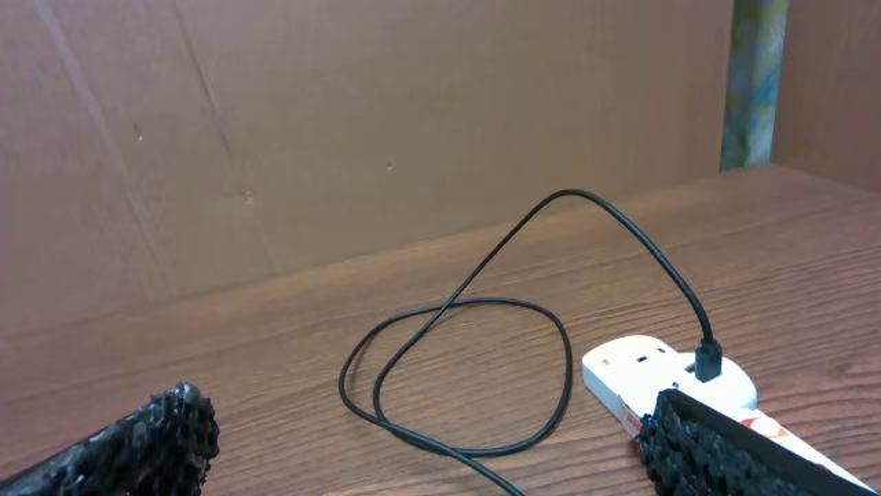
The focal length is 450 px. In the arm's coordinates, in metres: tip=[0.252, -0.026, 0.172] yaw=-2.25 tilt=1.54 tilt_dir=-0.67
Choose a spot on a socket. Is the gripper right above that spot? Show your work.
Socket: at (647, 375)
Going straight down, the gripper lands: below the picture
Error right in the picture ≈ 0.113 m
Error up in the picture ≈ 0.164 m
Picture right, in the arm's axes = (cos(yaw), sin(yaw)) = (cos(-2.25), sin(-2.25)) = (-0.628, -0.778)
Picture up, in the arm's axes = (-sin(yaw), cos(yaw)) = (0.778, -0.628)
Move = error right * picture right + error up * picture up = 0.113 * (-0.628, -0.778) + 0.164 * (0.778, -0.628) = (0.057, -0.191) m
Target = tip + move = (0.252, -0.026) + (0.057, -0.191) = (0.309, -0.217) m
Distance to move = sqrt(0.057^2 + (-0.191)^2) = 0.199 m
Lined up (within 0.02 m)? 0.199 >= 0.02, so no
